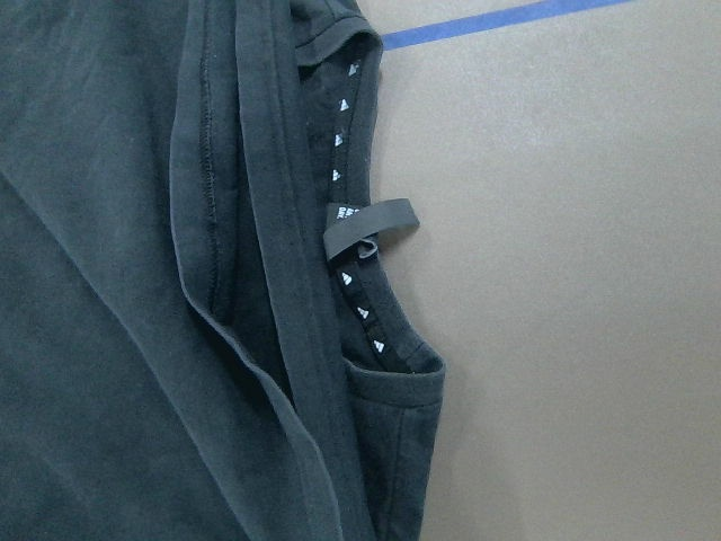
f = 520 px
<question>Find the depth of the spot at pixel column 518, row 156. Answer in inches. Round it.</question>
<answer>11in</answer>
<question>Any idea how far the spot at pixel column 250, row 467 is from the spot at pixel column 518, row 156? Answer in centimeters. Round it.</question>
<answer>20cm</answer>
